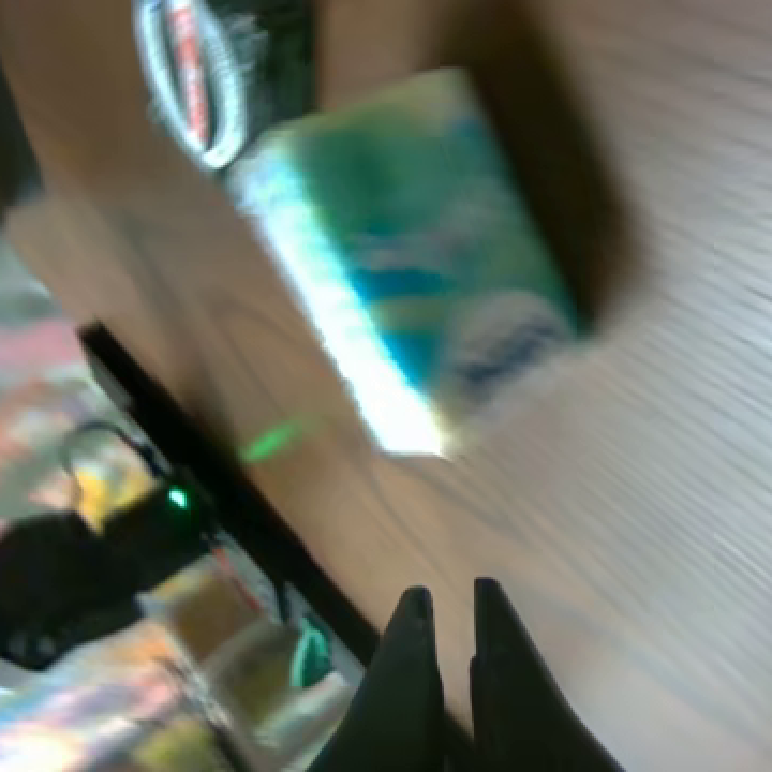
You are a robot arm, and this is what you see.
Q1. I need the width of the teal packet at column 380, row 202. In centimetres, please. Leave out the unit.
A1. 5.5

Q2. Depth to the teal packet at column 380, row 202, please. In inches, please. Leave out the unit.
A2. 5.6

